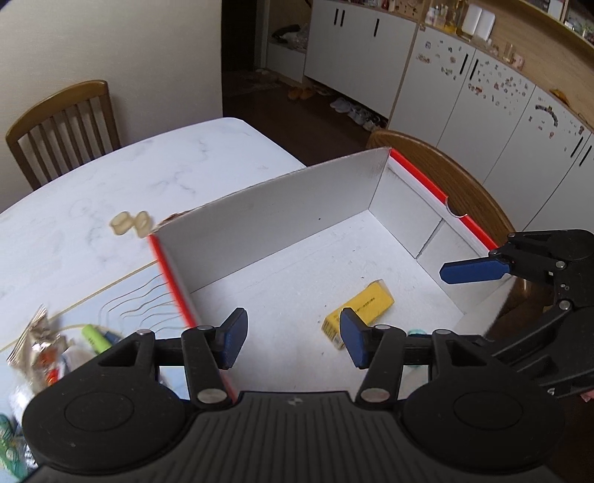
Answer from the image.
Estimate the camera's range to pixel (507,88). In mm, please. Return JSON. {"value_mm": 1021}
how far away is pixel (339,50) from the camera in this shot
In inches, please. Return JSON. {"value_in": 71.4}
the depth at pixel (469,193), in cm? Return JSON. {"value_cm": 44.5}
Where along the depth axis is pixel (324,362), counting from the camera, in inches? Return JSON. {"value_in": 10.1}
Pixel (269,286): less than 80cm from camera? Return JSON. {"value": true}
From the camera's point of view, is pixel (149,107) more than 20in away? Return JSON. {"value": true}
